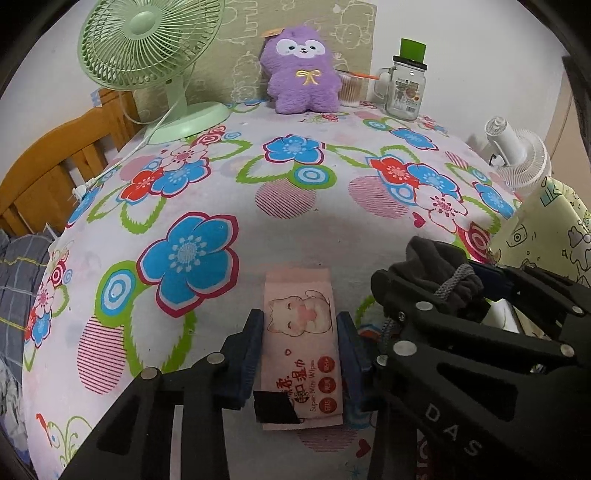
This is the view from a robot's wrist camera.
When you look at this picture and think about how far things are from the camera, which would you say is nearer, the point at (131, 247) or the point at (219, 174)? Tell me briefly.
Answer:
The point at (131, 247) is closer to the camera.
Pick the nearer of the point at (266, 191) and the point at (219, 397). Tell me briefly.
Answer:
Going with the point at (219, 397).
What is the depth value of the point at (238, 362)? Tell me briefly.
Answer:
Its depth is about 7.5cm.
What depth does the camera see the point at (390, 145) at? Tell me briefly.
Answer:
Maybe 27.5cm.
